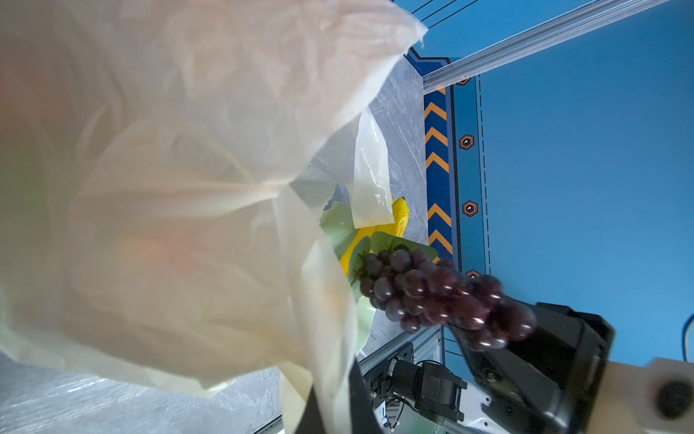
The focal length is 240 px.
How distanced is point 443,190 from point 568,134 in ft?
1.051

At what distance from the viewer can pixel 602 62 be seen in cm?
57.3

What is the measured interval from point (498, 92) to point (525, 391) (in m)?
0.784

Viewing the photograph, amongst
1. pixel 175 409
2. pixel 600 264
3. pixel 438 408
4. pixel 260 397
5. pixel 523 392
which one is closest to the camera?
pixel 523 392

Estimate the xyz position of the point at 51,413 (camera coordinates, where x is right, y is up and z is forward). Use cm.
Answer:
(-22.3, -14.7, 18.9)

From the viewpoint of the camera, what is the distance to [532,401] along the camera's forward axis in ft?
0.518

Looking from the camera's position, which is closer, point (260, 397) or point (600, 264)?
point (260, 397)

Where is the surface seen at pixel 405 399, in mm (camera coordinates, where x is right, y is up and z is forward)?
(149, -388, 542)

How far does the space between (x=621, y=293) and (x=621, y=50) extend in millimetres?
513

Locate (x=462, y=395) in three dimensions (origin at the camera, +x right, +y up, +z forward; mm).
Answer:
(226, -310, 444)

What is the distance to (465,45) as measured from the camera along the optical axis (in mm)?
693

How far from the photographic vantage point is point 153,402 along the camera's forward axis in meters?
0.236

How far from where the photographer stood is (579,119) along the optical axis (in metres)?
0.595

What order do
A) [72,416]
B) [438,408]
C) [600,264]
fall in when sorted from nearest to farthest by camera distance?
[72,416]
[438,408]
[600,264]

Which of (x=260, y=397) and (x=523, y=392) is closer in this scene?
(x=523, y=392)

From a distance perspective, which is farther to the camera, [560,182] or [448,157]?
[448,157]

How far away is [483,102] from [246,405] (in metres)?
0.884

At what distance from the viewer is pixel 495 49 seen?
0.691 m

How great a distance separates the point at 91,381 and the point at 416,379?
19.88 inches

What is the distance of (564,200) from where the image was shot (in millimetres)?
607

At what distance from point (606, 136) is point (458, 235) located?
393 mm

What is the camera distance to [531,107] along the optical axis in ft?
2.156

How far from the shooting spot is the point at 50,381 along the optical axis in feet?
0.620
